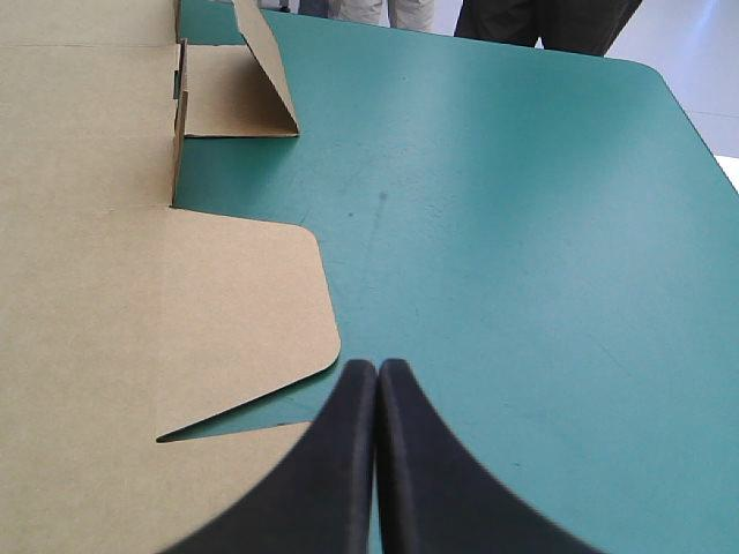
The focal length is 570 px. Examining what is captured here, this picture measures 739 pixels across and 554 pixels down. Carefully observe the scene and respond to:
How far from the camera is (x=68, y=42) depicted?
0.574m

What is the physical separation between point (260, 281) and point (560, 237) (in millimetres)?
228

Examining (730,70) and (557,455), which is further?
(730,70)

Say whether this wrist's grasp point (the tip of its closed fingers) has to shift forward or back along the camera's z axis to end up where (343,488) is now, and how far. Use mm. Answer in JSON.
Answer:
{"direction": "back", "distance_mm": 49}

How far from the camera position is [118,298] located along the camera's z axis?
0.339 metres

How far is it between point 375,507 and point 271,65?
0.391m

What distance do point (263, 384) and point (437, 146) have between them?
0.289 m

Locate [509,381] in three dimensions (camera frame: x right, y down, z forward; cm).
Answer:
(8.1, 7.6, 33.0)

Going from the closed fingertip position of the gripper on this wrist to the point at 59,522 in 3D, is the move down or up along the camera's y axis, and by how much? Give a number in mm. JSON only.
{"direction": "down", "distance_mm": 83}

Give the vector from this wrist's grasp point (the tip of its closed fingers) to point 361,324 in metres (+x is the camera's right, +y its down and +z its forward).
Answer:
(-0.005, 0.013, 0.224)

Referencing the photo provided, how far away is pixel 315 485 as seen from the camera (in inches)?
2.91

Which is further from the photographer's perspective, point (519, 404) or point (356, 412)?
point (519, 404)

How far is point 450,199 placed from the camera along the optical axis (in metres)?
0.455

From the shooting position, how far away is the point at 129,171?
0.432 meters

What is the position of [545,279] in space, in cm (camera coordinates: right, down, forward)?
(12.3, 2.0, 39.7)

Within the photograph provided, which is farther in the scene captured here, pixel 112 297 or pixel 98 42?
pixel 98 42

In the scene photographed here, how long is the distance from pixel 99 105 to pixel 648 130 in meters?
0.520

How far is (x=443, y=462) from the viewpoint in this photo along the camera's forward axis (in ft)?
0.264

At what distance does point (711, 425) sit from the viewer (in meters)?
0.325

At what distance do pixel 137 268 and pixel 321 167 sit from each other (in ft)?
0.560

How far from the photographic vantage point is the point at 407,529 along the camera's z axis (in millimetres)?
64

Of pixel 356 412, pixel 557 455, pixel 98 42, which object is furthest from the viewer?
pixel 98 42

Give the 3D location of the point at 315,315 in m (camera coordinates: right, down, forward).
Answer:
(-0.032, 0.040, 0.348)

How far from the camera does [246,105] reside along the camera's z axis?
0.526m

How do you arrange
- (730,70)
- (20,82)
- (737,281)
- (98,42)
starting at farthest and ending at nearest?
(730,70)
(98,42)
(20,82)
(737,281)

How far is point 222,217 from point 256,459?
18.6cm

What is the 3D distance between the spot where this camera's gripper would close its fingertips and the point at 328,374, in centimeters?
20.2
